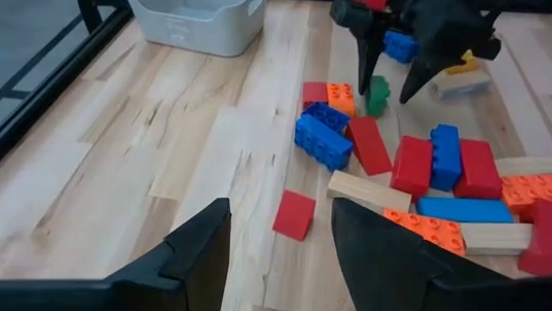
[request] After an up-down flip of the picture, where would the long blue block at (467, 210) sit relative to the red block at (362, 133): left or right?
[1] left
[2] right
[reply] 2
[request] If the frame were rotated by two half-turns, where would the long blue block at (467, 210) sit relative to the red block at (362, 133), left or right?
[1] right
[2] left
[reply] 1
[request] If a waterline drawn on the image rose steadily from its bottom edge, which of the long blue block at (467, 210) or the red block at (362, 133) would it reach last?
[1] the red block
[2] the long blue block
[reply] 1
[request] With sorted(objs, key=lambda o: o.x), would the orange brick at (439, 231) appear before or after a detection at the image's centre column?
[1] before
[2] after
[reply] 2
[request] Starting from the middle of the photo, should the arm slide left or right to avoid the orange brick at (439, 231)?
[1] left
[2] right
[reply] 1
